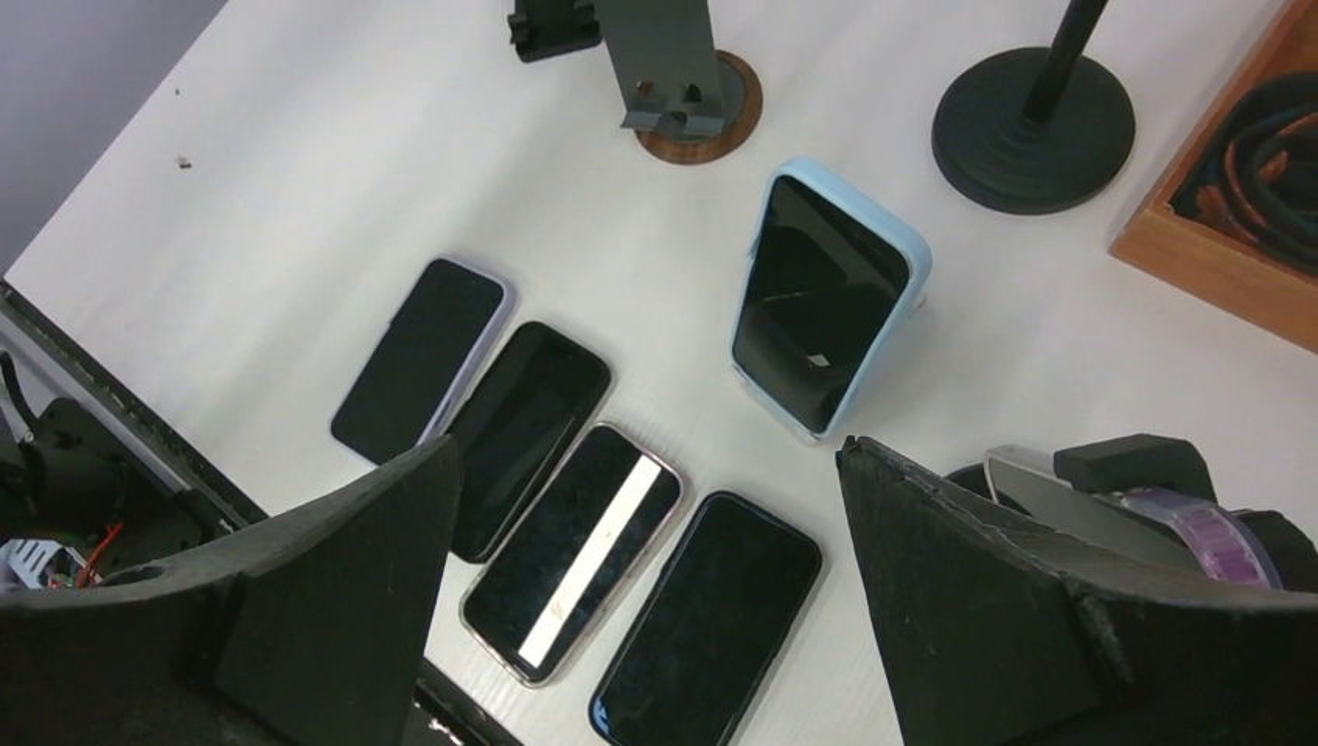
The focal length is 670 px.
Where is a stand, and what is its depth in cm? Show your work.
Pixel: (1035, 112)
Endpoints: (952, 184), (1113, 78)
Span in the image = sqrt((1113 - 952)^2 + (184 - 78)^2) = 193 px
Actual span ≈ 11.1 cm
Distance = focal length * actual span / span in the image = 670 * 11.1 / 193 = 38.5 cm
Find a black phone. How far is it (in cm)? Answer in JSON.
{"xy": [536, 395], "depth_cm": 43.0}
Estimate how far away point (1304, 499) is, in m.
0.333
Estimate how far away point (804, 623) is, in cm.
36.6
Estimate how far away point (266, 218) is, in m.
0.537
